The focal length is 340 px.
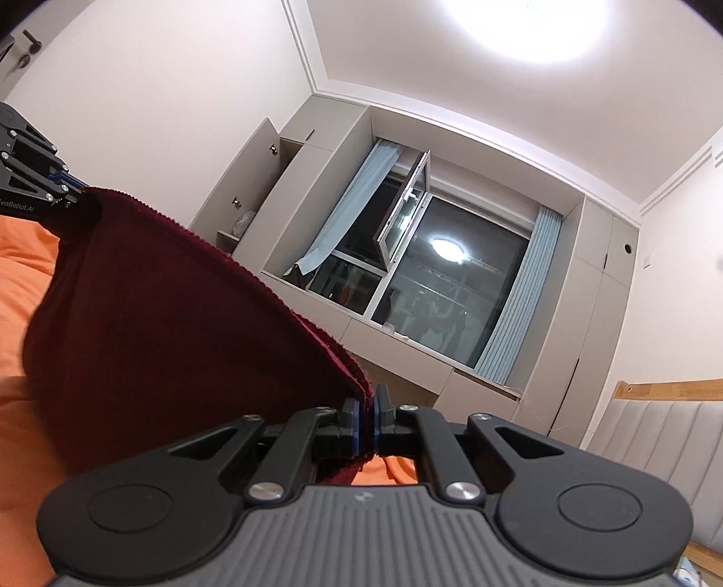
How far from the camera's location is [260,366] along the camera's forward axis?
0.452 ft

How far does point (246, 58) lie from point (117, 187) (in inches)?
45.66

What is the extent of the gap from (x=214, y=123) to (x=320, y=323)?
1486 millimetres

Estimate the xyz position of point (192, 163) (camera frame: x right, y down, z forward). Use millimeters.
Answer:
(-1089, -955, 1751)

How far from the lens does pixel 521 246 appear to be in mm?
2780

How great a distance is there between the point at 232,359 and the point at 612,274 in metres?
2.492

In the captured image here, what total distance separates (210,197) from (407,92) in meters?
1.717

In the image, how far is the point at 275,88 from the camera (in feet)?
6.575

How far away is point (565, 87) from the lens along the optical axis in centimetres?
144.4

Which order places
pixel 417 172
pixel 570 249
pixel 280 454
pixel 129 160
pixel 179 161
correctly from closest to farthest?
pixel 280 454 < pixel 129 160 < pixel 179 161 < pixel 570 249 < pixel 417 172

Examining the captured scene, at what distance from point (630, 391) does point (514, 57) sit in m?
1.989

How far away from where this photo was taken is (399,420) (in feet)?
0.326

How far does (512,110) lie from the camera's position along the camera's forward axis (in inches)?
74.90

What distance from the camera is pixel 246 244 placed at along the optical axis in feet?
7.136

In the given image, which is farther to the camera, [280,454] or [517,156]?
[517,156]

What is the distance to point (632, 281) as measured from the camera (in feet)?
5.981

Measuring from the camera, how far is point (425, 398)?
193.1cm

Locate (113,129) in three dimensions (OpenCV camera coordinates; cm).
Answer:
(-126.2, -92.8, 111.7)

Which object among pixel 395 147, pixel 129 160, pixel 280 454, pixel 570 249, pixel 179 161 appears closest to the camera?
pixel 280 454

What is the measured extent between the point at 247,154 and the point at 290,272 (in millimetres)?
953

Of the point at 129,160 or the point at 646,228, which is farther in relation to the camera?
the point at 646,228

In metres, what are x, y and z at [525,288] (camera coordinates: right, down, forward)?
(1.234, -0.204, 2.371)

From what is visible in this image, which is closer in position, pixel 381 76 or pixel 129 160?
pixel 129 160
